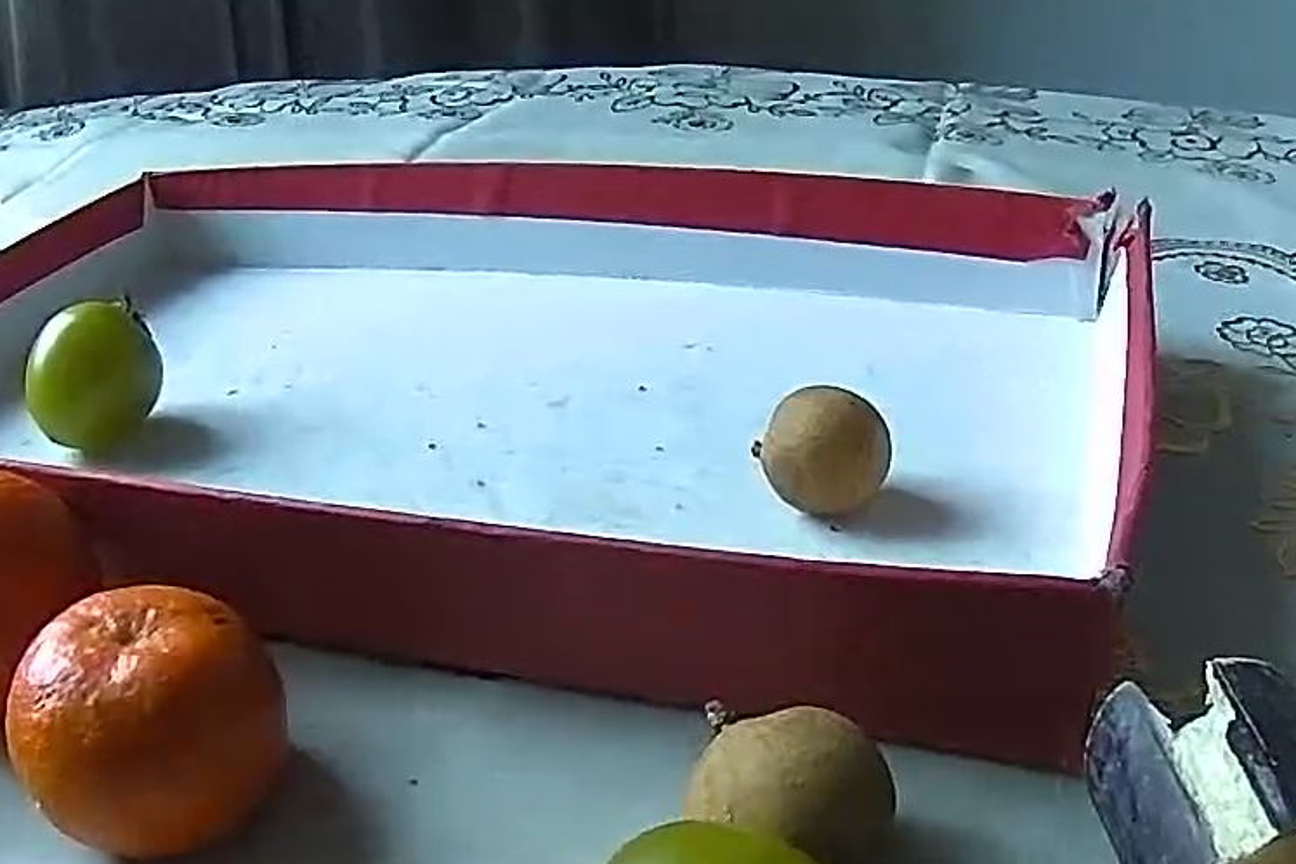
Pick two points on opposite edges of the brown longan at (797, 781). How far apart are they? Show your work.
Physical size ≈ 2.8 cm
Edge pixels: (709, 743), (896, 825)
Size in pixels = √((896 − 709)² + (825 − 743)²) = 204 px
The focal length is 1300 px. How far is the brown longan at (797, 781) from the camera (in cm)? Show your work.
Depth = focal length × physical size / size in pixels = 1300 × 2.8 / 204 = 17.8 cm
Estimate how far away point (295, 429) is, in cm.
29.8
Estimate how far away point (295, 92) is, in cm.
64.1
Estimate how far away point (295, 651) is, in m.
0.228
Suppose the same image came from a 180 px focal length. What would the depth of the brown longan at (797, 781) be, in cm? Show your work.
Depth = focal length × physical size / size in pixels = 180 × 2.8 / 204 = 2.5 cm
